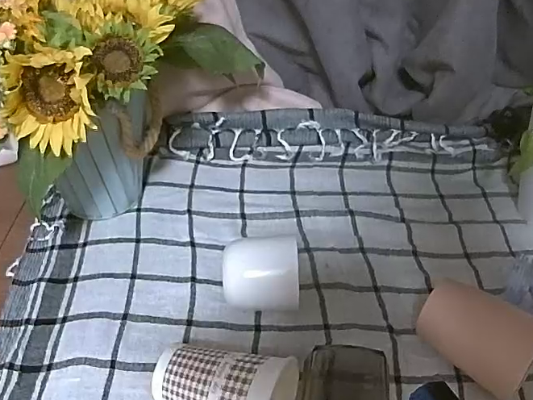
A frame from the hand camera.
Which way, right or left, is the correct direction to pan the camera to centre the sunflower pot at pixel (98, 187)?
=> Left
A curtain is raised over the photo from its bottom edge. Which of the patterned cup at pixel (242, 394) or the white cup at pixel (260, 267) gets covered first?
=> The patterned cup
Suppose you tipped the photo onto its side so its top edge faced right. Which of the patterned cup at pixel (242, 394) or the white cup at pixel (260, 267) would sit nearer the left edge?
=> The patterned cup
